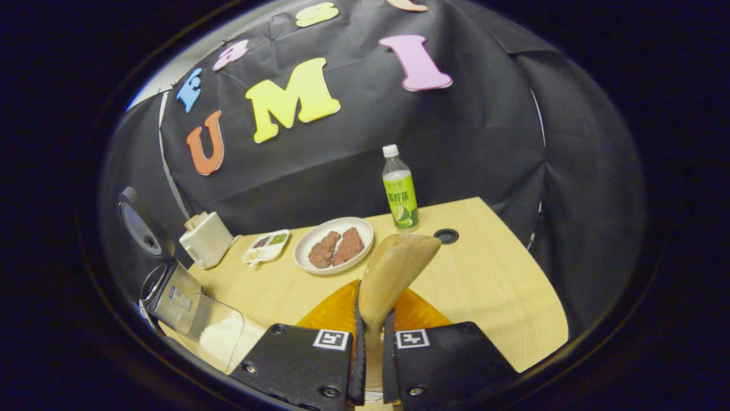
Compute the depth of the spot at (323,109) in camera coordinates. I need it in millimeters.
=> about 501 mm
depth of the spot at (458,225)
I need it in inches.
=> about 14.8 in
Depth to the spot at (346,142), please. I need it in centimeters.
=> about 53.9 cm
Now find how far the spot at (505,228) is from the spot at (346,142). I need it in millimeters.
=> about 516 mm
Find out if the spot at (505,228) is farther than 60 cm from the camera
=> no
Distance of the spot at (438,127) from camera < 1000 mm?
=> yes
